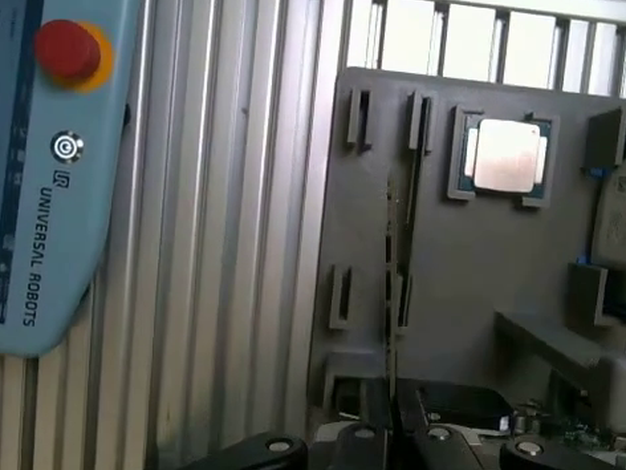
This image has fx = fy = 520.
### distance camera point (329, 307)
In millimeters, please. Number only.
333

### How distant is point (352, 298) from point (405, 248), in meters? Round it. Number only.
0.05

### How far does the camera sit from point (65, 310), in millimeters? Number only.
303

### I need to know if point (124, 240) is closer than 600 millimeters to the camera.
yep

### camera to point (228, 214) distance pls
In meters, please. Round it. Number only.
0.34

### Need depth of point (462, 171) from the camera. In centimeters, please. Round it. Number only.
31

